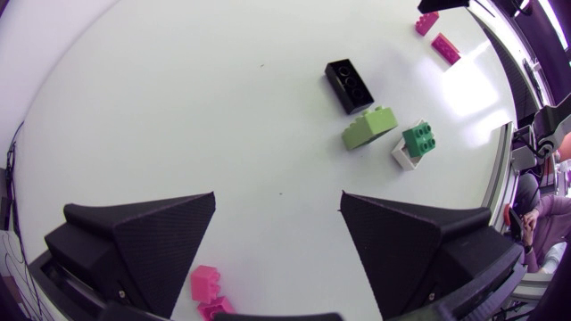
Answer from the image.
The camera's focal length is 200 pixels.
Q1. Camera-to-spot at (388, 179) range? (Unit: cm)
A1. 20.8 centimeters

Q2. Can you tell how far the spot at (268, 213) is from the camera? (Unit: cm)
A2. 19.7 centimeters

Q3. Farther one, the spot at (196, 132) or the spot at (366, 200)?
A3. the spot at (196, 132)

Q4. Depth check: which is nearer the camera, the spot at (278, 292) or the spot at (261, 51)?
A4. the spot at (278, 292)

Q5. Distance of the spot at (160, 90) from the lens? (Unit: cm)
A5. 23.0 centimeters

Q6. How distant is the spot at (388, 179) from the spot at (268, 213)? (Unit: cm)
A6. 14.2 centimeters

